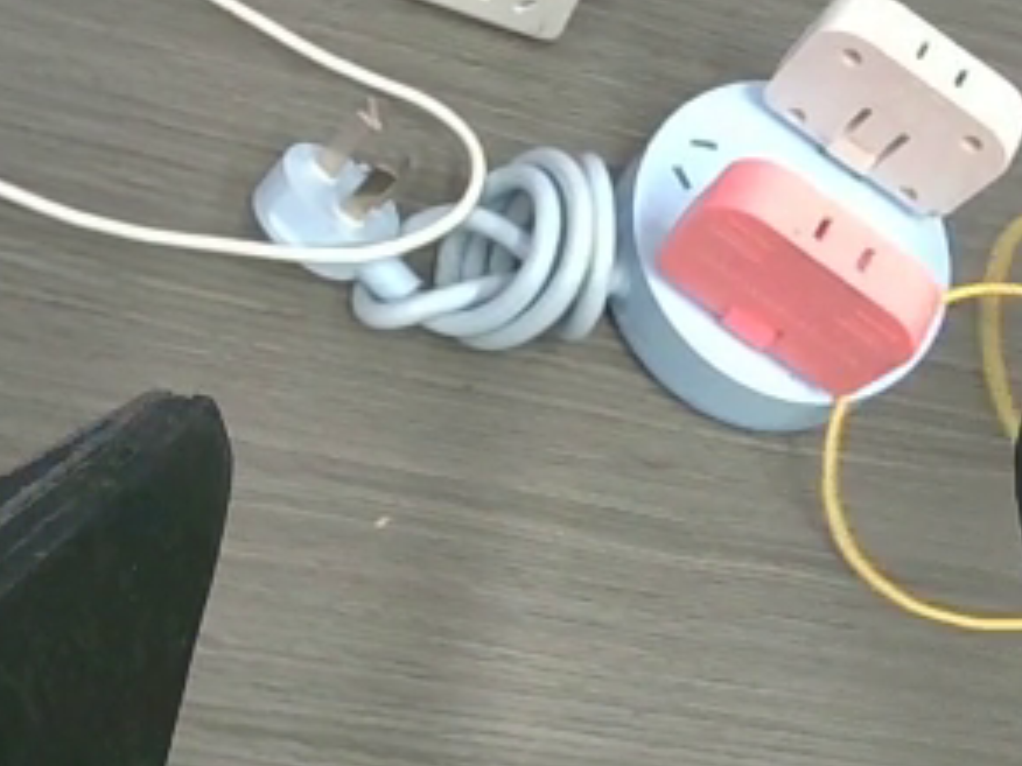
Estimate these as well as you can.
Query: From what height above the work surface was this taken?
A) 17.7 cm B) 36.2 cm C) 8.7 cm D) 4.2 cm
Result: B)
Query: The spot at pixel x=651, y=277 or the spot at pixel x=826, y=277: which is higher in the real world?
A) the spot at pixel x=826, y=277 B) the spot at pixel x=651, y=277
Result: A)
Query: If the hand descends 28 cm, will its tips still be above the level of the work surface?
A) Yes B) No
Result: B)
